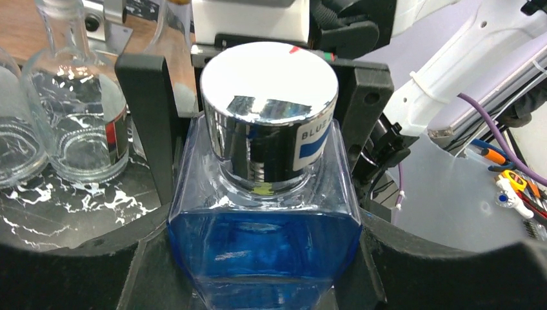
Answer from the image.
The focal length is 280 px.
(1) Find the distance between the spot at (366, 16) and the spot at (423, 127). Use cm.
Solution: 25.9
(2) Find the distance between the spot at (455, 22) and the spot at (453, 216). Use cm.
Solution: 40.3
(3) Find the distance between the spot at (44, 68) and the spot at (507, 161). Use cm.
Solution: 100.8
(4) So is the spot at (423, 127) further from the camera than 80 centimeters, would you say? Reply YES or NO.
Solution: NO
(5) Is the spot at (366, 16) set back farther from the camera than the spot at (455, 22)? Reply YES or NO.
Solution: NO
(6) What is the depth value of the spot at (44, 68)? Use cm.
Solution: 25.7
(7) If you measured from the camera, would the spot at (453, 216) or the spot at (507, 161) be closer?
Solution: spot at (453, 216)
